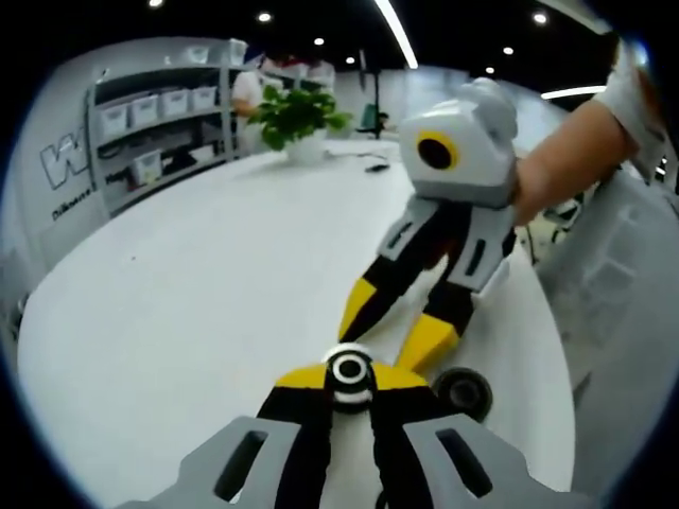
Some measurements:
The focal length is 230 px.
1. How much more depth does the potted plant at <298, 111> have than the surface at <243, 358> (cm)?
by 45.4 cm
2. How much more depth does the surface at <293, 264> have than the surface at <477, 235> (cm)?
by 11.8 cm
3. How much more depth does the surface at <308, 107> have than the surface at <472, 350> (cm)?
by 45.1 cm
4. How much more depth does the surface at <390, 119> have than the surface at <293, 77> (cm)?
by 180.2 cm
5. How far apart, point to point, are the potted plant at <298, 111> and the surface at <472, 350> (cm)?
Roughly 75.3 cm in a straight line.
